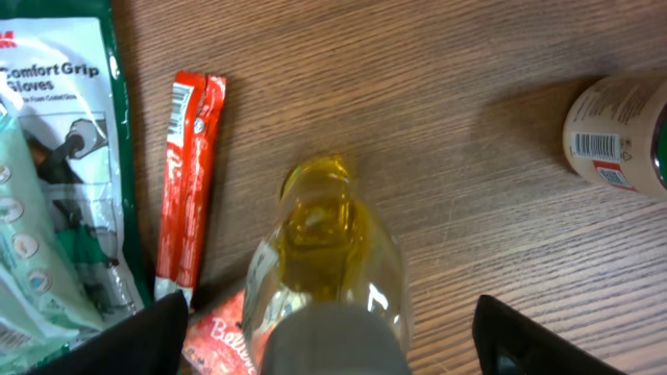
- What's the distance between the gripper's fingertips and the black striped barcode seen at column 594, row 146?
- The fingertips are 6.9 in from the black striped barcode seen at column 594, row 146.
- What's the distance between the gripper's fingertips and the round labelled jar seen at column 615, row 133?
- The fingertips are 6.7 in from the round labelled jar seen at column 615, row 133.
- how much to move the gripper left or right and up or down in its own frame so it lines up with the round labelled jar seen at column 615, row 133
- The alignment correction needed for the round labelled jar seen at column 615, row 133 in the tool frame is 5.6 in right and 1.0 in up.
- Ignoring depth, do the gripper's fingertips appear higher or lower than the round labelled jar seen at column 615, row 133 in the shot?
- In the shot, the gripper's fingertips appear lower than the round labelled jar seen at column 615, row 133.
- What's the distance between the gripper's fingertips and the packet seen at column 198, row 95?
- The fingertips are 5.6 in from the packet seen at column 198, row 95.
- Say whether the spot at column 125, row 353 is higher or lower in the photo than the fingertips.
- The spot at column 125, row 353 is lower in the photo.
